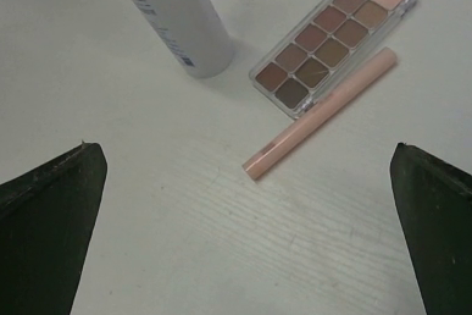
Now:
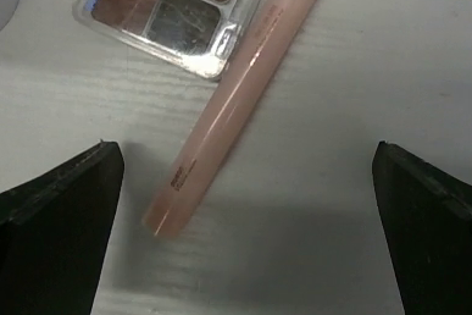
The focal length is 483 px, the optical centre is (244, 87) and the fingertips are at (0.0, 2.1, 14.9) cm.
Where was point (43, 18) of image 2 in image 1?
[234, 75]
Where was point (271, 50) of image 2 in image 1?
[324, 110]
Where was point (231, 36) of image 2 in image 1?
[309, 102]
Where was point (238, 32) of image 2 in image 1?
[313, 101]
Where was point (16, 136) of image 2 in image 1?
[203, 118]
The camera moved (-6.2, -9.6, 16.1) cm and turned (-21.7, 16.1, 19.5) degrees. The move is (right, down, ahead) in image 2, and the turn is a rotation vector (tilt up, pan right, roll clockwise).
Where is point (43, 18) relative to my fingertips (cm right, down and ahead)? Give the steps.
Match in image 1: (234, 75)
Lens distortion: small
Without the rotation = (234, 75) rotated by (21.7, -16.1, -19.5) degrees = (49, -92)
Parallax in y = -92 - 18 = -110 px
Pixels from centre = -92 - 87 = -179 px
Depth = (focal length · move down - pixels from centre · move ahead) / parallax = (483 · (-9.6) - (-179) · 16.1) / (-110) = (-4636.8 - (-2881.9)) / (-110) = -1754.9 / (-110) = 16.0 cm
Right of the camera = (x - centre x) · depth / focal length = (43 - 244) · 16.0 / 483 = -6.7 cm
Down from the camera = (y - centre y) · depth / focal length = (18 - 87) · 16.0 / 483 = -2.3 cm
Offset = (right, down, depth) - fingertips = (-6.7, -2.3, 16.0) - (0.0, 2.1, 14.9) = (-6.7, -4.4, 1.1) cm
Is that point where the fingertips would close? no
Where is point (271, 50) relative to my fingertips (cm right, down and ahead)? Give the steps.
Match in image 1: (324, 110)
Lens distortion: small
Without the rotation = (324, 110) rotated by (21.7, -16.1, -19.5) degrees = (159, -82)
Parallax in y = -82 - 50 = -132 px
Pixels from centre = -82 - 87 = -169 px
Depth = (focal length · move down - pixels from centre · move ahead) / parallax = (483 · (-9.6) - (-169) · 16.1) / (-132) = (-4636.8 - (-2720.9)) / (-132) = -1915.9 / (-132) = 14.5 cm
Right of the camera = (x - centre x) · depth / focal length = (271 - 244) · 14.5 / 483 = 0.8 cm
Down from the camera = (y - centre y) · depth / focal length = (50 - 87) · 14.5 / 483 = -1.1 cm
Offset = (right, down, depth) - fingertips = (0.8, -1.1, 14.5) - (0.0, 2.1, 14.9) = (0.8, -3.2, -0.4) cm
Is that point where the fingertips would close? no
